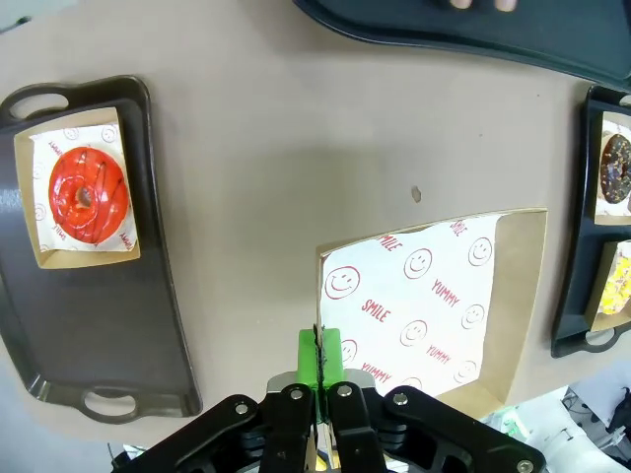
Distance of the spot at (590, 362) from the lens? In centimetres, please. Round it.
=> 48 centimetres
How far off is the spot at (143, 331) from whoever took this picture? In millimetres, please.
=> 371 millimetres
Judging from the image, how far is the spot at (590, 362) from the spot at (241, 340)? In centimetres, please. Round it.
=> 60 centimetres
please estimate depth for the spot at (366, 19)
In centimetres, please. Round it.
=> 30 centimetres
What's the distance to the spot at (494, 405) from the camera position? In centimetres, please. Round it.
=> 20 centimetres
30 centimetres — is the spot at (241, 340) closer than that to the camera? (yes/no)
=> no
